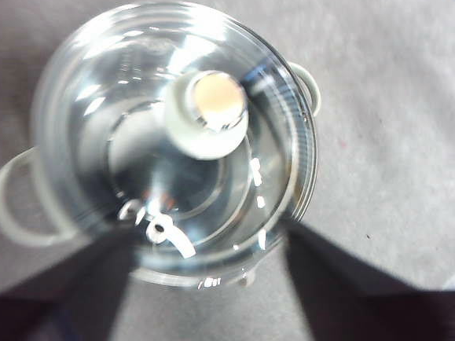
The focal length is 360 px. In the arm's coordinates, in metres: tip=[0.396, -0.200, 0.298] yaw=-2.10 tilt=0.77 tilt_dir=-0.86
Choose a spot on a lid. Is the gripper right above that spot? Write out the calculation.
Lid: pixel (173, 137)
Where the gripper would land: (148, 258)
Error right in the picture ≈ 0.008 m
Error up in the picture ≈ 0.085 m
Picture right, in the arm's axes = (cos(yaw), sin(yaw)) = (cos(-2.10), sin(-2.10)) = (-0.505, -0.863)
Picture up, in the arm's axes = (-sin(yaw), cos(yaw)) = (0.863, -0.505)
Move = error right * picture right + error up * picture up = 0.008 * (-0.505, -0.863) + 0.085 * (0.863, -0.505) = (0.069, -0.050) m
New position = tip + move = (0.396, -0.200) + (0.069, -0.050) = (0.465, -0.250) m
Length of the move = sqrt(0.069^2 + (-0.050)^2) = 0.085 m
Lined up (within 0.02 m)? 0.085 >= 0.02, so no
